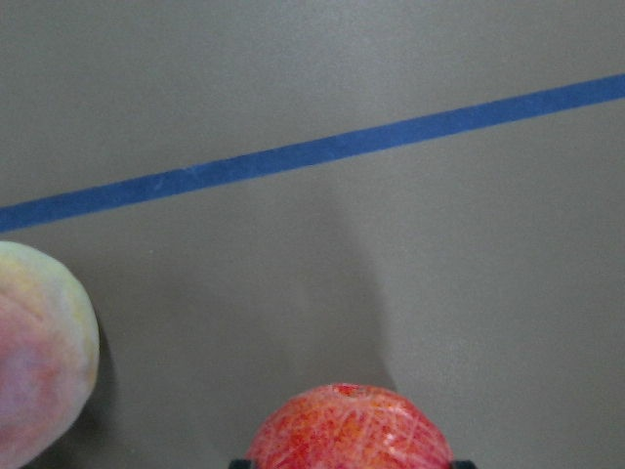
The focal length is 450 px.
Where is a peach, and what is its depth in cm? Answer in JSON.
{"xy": [49, 326], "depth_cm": 13.5}
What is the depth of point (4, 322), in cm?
12.7
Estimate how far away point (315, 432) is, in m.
0.14
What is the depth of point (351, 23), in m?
0.19
